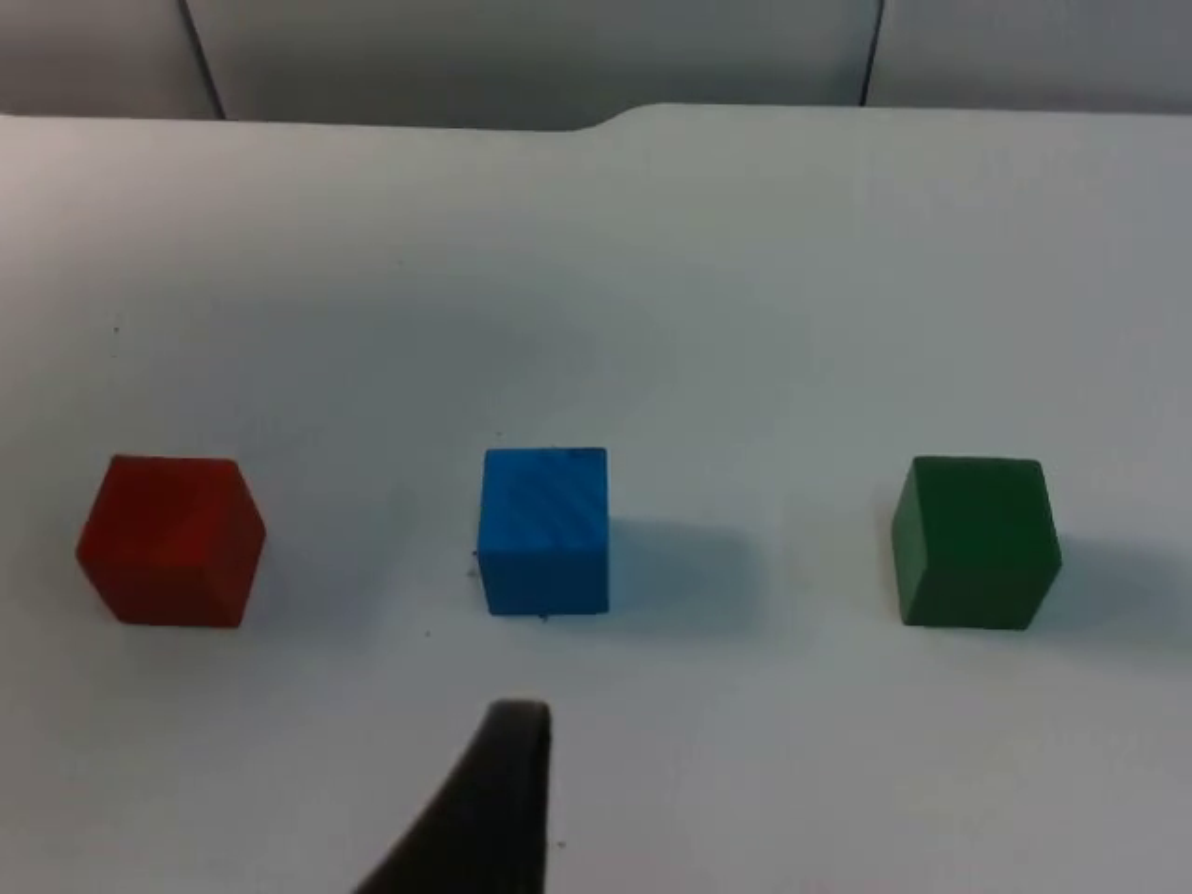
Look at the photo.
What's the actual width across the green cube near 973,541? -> Approximately 6.9 centimeters.
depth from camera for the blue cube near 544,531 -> Approximately 42.8 centimeters.
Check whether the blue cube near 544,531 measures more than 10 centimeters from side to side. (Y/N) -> N.
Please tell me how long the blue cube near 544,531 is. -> Approximately 6.9 centimeters.
